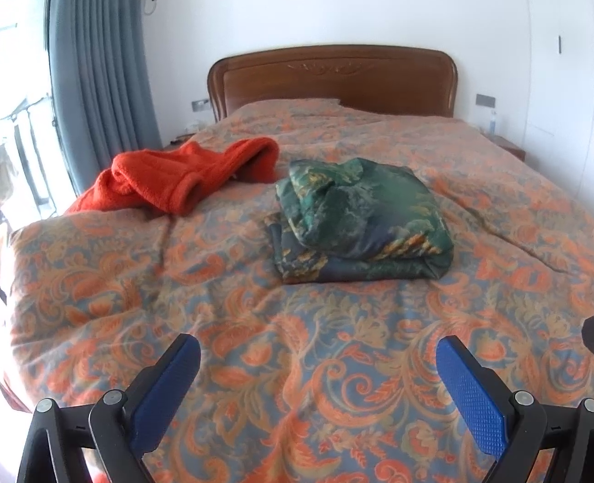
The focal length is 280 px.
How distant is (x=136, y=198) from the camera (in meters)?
0.646

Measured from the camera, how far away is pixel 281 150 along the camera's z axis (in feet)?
3.369

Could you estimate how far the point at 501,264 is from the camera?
39.6 cm

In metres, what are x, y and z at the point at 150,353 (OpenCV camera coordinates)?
(-0.189, 0.138, 0.307)

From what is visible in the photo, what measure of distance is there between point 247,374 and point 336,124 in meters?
1.394

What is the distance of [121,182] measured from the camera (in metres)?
0.633

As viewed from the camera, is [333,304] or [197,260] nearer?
[333,304]

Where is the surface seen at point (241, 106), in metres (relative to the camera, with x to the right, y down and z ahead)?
(-0.412, -0.976, 1.861)

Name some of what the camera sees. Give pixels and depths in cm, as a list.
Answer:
- wooden headboard (333,77): 170.8 cm
- green patterned garment (360,224): 41.0 cm
- bed (273,411): 25.6 cm
- crumpled orange fleece garment (182,173): 65.7 cm

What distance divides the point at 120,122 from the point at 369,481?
7.755ft

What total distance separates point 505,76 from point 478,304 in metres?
2.351

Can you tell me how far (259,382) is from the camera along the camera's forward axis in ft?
0.932

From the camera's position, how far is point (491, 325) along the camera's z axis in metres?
0.297

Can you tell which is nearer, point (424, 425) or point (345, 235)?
point (424, 425)

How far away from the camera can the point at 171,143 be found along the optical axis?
2174 millimetres

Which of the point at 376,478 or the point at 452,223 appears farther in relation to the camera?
the point at 452,223

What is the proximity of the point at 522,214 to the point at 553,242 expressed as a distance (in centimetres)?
12.4

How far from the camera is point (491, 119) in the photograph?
1.750m
